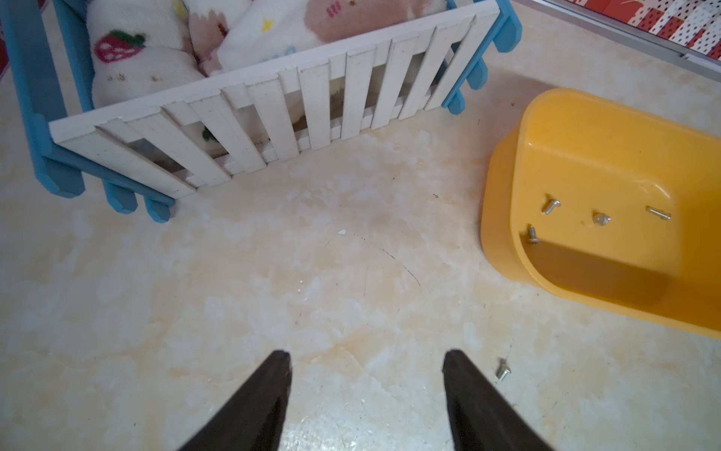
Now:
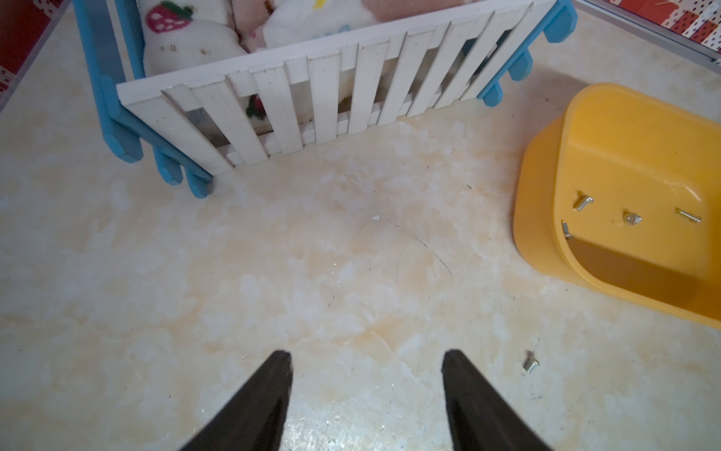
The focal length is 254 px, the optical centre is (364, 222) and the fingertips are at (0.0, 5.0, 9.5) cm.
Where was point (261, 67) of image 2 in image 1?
[196, 97]
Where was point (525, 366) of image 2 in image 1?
[497, 374]
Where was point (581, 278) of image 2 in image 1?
[540, 286]
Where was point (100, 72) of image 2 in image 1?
[32, 111]
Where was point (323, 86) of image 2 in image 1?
[271, 108]
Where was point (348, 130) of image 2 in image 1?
[310, 146]
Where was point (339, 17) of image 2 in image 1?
[285, 39]
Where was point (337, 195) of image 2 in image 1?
[301, 212]
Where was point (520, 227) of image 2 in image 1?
[487, 234]
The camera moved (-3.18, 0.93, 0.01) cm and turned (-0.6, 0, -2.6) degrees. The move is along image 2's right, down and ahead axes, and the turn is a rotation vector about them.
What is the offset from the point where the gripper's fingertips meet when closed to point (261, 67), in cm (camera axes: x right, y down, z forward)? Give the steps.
In image 1: (196, 97)
Lens distortion: small
Without the rotation = (196, 97) rotated by (0.6, 0, 2.6) degrees = (201, 86)
Parallax in x = 201 - 261 = -60 px
Pixels from centre = 201 - 364 = -163 px
Depth = (focal length * move right - pixels from centre * move ahead) / parallax = (254 * (-3.18) - (-163) * 0.01) / (-60) = (-807.72 - (-1.63)) / (-60) = -806.09 / (-60) = 13.4 cm
Right of the camera: about -5.5 cm
Down from the camera: about -7.7 cm
From the fingertips = (right, down, depth) - fingertips = (-5.5, -7.7, 13.4) - (0.0, 5.0, 9.5) = (-5.5, -12.7, 3.9) cm
Would the fingertips close on that exact spot? no
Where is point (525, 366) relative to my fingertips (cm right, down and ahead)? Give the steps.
In image 1: (497, 374)
Lens distortion: small
Without the rotation = (497, 374) rotated by (0.6, 0, 2.6) degrees = (489, 376)
Parallax in x = 489 - 525 = -36 px
Pixels from centre = 489 - 364 = 125 px
Depth = (focal length * move right - pixels from centre * move ahead) / parallax = (254 * (-3.18) - 125 * 0.01) / (-36) = (-807.72 - 1.25) / (-36) = -808.97 / (-36) = 22.5 cm
Right of the camera: about 14.3 cm
Down from the camera: about 11.9 cm
From the fingertips = (right, down, depth) - fingertips = (14.3, 11.9, 22.5) - (0.0, 5.0, 9.5) = (14.3, 6.9, 13.0) cm
Would the fingertips close on that exact spot? no
